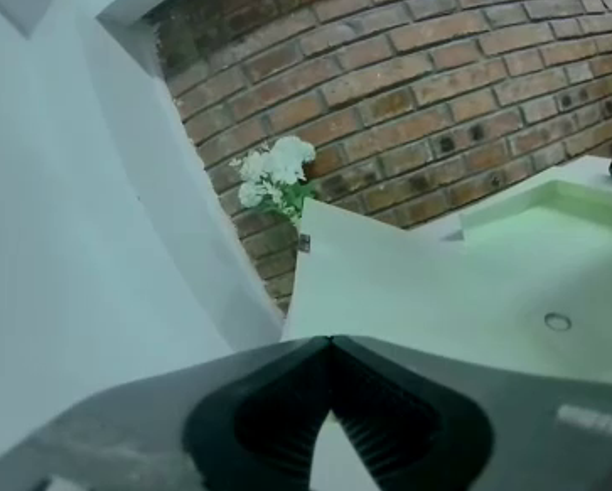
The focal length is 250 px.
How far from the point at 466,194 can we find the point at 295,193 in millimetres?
380

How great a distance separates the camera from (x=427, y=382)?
0.219 ft

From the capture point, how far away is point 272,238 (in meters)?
0.577

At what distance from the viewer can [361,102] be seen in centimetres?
45.0

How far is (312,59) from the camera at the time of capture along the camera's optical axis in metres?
0.424

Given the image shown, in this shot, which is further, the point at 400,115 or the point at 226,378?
the point at 400,115

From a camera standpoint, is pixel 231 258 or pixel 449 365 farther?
pixel 231 258

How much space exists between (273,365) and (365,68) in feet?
1.744

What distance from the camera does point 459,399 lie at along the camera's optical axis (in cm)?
5.6

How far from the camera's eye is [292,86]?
0.449 m

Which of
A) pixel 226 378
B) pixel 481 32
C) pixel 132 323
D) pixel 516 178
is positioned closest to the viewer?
pixel 226 378

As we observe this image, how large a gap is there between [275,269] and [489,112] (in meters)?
0.607

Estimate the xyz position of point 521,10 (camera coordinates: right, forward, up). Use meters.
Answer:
(0.493, 0.311, 0.519)

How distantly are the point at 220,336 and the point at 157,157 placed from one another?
0.348 m

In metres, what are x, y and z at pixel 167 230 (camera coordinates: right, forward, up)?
(-0.236, 0.409, 0.021)

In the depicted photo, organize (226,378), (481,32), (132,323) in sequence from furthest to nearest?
(481,32) > (132,323) > (226,378)

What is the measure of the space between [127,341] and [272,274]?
35.3cm

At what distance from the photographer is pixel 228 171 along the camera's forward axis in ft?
1.728

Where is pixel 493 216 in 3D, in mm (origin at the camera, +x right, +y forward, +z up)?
(326, 377, 42)

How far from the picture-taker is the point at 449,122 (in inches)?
17.45

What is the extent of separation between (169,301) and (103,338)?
0.118 m

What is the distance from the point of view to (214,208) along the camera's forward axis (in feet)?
1.782

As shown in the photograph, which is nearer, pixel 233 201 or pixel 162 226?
pixel 162 226
